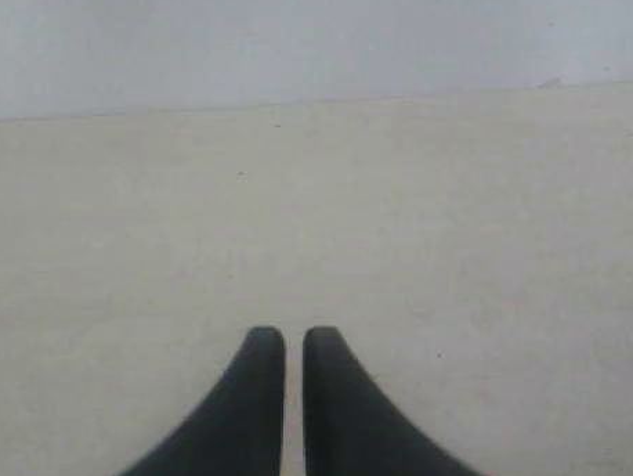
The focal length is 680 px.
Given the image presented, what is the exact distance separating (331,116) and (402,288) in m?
0.265

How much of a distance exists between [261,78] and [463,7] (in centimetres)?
20.2

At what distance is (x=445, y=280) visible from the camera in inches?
17.41

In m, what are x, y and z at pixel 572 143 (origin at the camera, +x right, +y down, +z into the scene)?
(0.226, -0.084, 0.606)

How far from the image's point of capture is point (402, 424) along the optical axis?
83 millimetres

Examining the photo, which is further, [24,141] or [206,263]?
[24,141]

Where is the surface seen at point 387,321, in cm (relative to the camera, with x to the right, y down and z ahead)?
(4.2, 5.0, 40.9)

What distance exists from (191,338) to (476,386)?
0.161m

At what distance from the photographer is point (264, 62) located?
65.4 centimetres

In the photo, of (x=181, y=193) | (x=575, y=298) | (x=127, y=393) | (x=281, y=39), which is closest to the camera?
(x=127, y=393)

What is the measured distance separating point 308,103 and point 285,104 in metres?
0.024

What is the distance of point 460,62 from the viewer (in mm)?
675

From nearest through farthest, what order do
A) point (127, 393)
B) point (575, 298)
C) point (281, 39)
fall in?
point (127, 393), point (575, 298), point (281, 39)

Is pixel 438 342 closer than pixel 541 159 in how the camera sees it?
Yes

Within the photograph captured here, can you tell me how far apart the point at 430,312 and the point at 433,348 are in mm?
31

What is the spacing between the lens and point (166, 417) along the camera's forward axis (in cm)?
34.7

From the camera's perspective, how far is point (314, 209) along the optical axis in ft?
1.680

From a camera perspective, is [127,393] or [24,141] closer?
[127,393]

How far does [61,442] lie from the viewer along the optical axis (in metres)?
0.333

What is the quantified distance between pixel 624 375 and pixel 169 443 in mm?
355

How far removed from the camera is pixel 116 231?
19.08 inches

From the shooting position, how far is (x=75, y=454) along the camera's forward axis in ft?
1.075

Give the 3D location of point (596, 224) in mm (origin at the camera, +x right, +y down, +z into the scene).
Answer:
(201, -10, 497)
